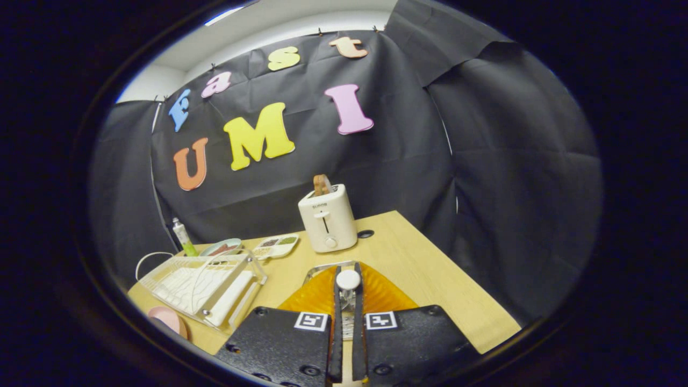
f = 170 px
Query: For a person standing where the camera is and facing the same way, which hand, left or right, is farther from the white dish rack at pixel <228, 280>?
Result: right
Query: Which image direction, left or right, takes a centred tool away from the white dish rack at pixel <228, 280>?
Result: right
